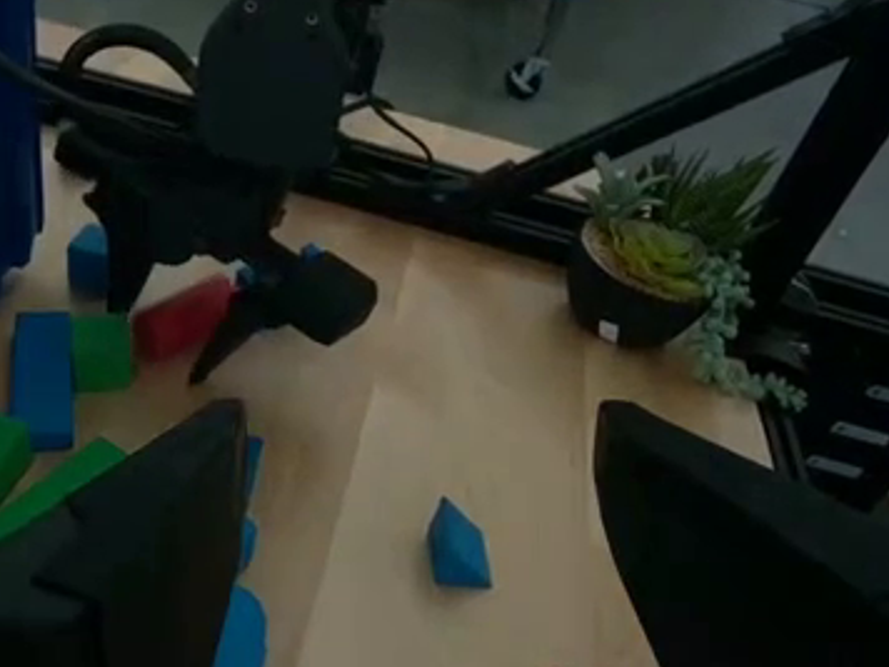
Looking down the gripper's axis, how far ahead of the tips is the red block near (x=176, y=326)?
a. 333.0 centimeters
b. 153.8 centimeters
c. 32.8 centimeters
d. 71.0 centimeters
c.
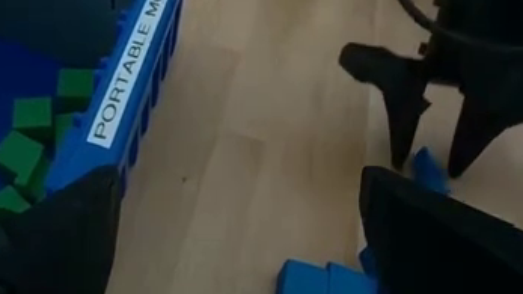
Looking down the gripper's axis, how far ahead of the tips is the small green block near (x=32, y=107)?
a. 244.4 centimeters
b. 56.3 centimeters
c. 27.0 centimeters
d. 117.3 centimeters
c.
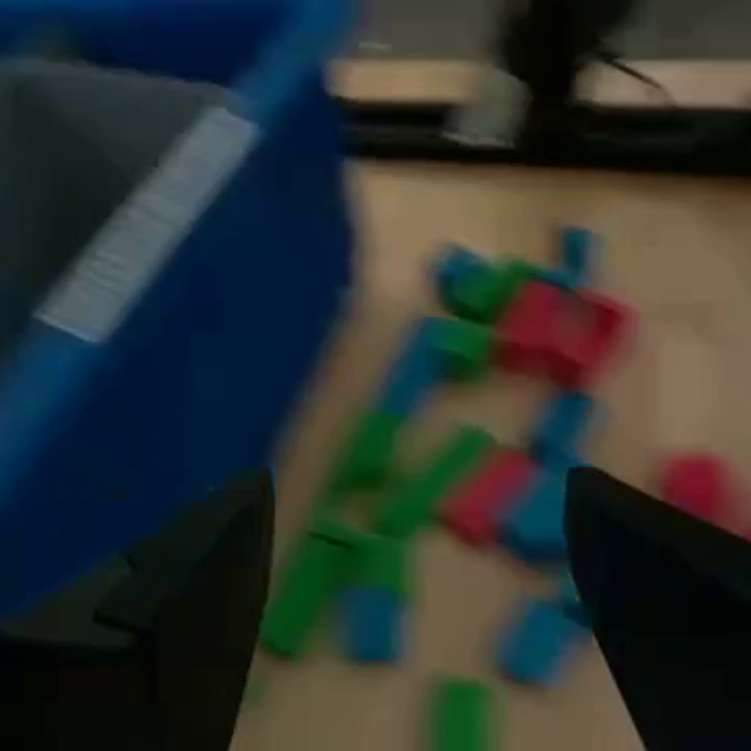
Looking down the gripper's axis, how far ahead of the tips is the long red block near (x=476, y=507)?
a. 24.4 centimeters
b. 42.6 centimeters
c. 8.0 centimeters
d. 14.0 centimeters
a.
